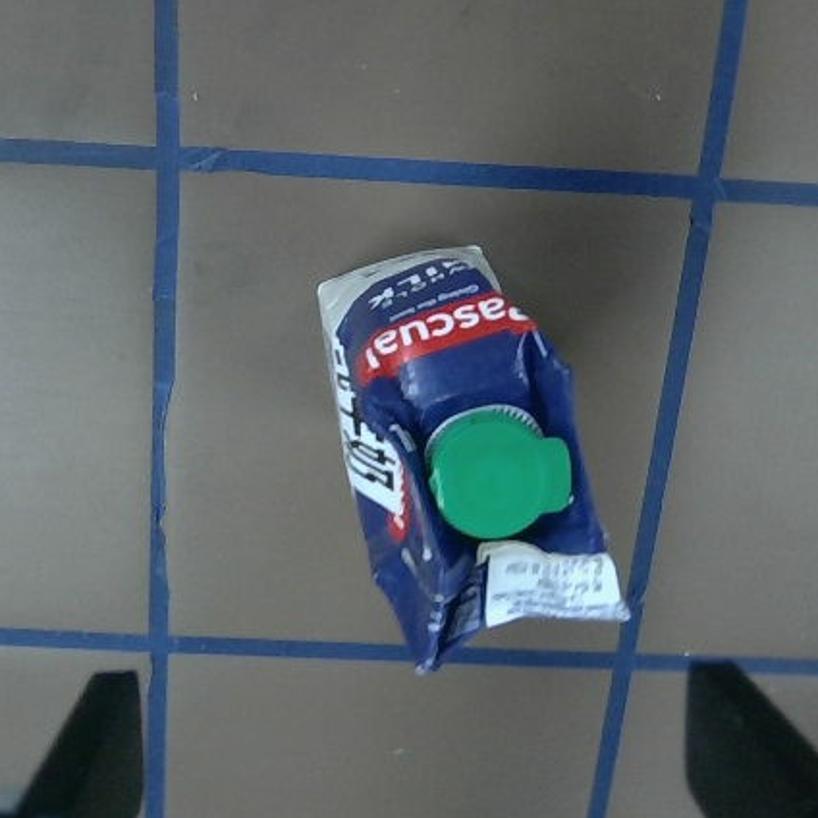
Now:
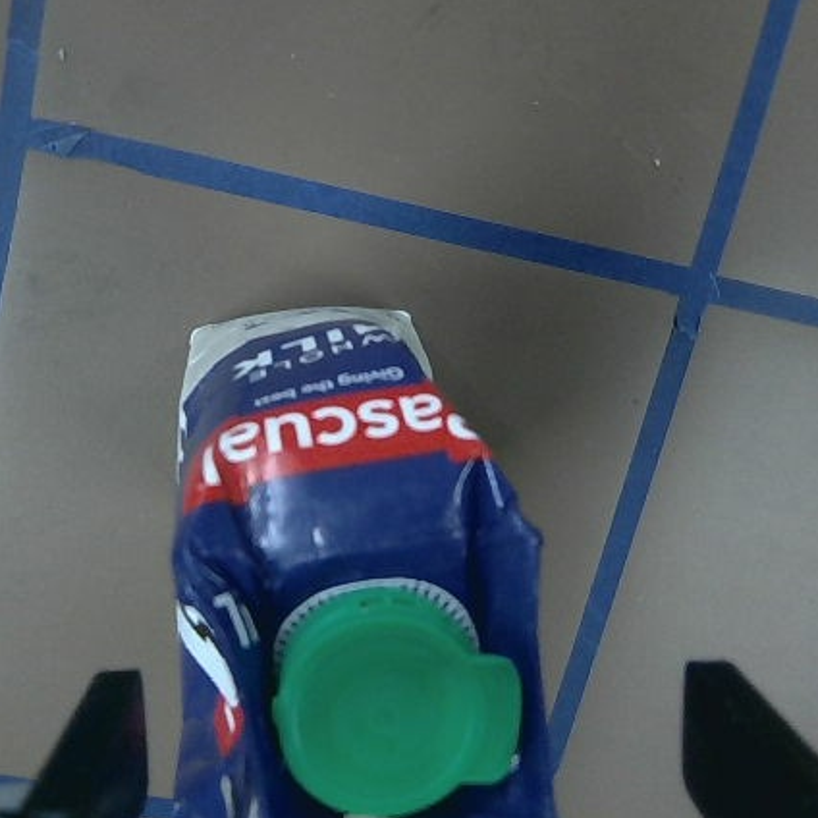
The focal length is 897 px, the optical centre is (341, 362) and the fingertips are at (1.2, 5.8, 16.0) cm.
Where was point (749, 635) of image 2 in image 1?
[788, 462]
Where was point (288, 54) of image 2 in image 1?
[360, 66]
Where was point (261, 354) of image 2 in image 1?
[385, 290]
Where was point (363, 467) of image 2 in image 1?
[461, 346]
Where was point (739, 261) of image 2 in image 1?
[737, 164]
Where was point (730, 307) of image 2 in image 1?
[735, 202]
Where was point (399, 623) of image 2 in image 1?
[495, 428]
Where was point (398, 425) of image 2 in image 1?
[478, 318]
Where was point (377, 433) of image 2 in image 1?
[466, 325]
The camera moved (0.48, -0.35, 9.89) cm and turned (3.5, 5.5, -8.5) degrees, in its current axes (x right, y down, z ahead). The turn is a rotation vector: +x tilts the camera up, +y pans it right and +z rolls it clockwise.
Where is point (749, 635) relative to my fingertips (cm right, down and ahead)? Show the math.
Same point in image 1: (788, 462)
Lens distortion: small
Without the rotation = (788, 462) rotated by (-3.5, -5.5, 8.5) degrees = (667, 570)
Parallax in x = 667 − 749 = -82 px
Pixels from centre = 667 − 341 = 326 px
Depth = (focal length × move right − pixels from centre × move ahead) ÷ parallax = (897 × 0.48 − 326 × 9.89) ÷ (-82) = (430.56 − 3224.14) ÷ (-82) = -2793.58 ÷ (-82) = 34.1 cm
Right of the camera = (x − centre x) × depth ÷ focal length = (749 − 341) × 34.1 ÷ 897 = 15.5 cm
Down from the camera = (y − centre y) × depth ÷ focal length = (635 − 362) × 34.1 ÷ 897 = 10.4 cm
Offset = (right, down, depth) − fingertips = (15.5, 10.4, 34.1) − (1.2, 5.8, 16.0) = (14.3, 4.6, 18.1) cm
Would the fingertips close on that exact spot? no
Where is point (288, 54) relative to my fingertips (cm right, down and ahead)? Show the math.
Same point in image 1: (360, 66)
Lens distortion: small
Without the rotation = (360, 66) rotated by (-3.5, -5.5, 8.5) degrees = (313, 125)
Parallax in y = 125 − 54 = 71 px
Pixels from centre = 125 − 362 = -237 px
Depth = (focal length × move down − pixels from centre × move ahead) ÷ parallax = (897 × (-0.35) − (-237) × 9.89) ÷ 71 = (-313.95 − (-2343.93)) ÷ 71 = 2029.98 ÷ 71 = 28.6 cm
Right of the camera = (x − centre x) × depth ÷ focal length = (288 − 341) × 28.6 ÷ 897 = -1.7 cm
Down from the camera = (y − centre y) × depth ÷ focal length = (54 − 362) × 28.6 ÷ 897 = -9.8 cm
Offset = (right, down, depth) − fingertips = (-1.7, -9.8, 28.6) − (1.2, 5.8, 16.0) = (-2.9, -15.6, 12.6) cm
Would the fingertips close on that exact spot? no
